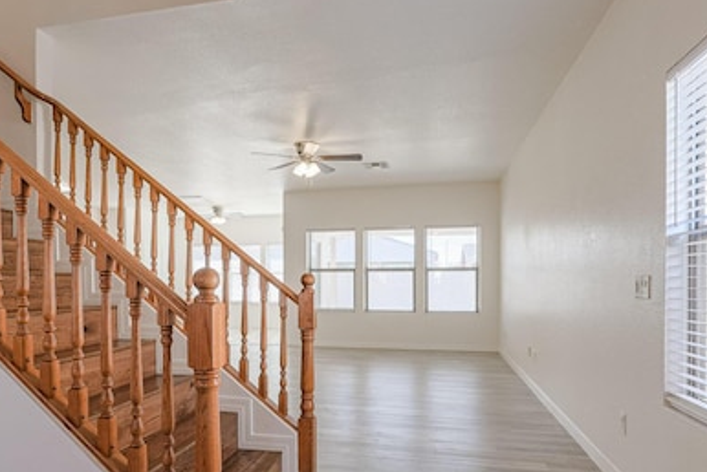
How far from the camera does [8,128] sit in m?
3.05

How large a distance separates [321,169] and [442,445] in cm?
335

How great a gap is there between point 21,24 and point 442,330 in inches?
255

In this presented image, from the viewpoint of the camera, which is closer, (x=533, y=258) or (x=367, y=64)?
(x=367, y=64)

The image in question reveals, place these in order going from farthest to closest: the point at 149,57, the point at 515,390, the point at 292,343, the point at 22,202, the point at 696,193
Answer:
the point at 292,343 > the point at 515,390 > the point at 149,57 > the point at 696,193 > the point at 22,202

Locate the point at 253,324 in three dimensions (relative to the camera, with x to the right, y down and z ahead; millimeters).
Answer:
(-2368, 2113, 10637)

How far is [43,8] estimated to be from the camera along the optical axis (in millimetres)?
2982

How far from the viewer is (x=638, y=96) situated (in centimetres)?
251

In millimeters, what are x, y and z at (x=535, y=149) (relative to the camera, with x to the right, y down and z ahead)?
(1777, -829, 4873)

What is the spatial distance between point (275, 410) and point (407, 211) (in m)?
5.59

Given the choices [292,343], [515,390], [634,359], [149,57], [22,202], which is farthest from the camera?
[292,343]

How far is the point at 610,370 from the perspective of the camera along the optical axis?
8.99 ft

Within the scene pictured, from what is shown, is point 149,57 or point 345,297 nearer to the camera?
point 149,57

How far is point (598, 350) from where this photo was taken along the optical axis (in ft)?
9.72

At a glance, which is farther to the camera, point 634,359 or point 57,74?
point 57,74

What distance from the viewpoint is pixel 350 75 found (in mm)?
3650

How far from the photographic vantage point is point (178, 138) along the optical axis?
16.6 ft

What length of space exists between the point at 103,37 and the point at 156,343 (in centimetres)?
202

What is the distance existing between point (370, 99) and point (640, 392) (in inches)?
114

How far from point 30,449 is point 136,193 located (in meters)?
1.82

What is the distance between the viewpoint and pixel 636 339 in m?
2.41

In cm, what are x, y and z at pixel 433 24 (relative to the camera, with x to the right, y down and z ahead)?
(46, -126, 300)

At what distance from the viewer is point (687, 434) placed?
193cm
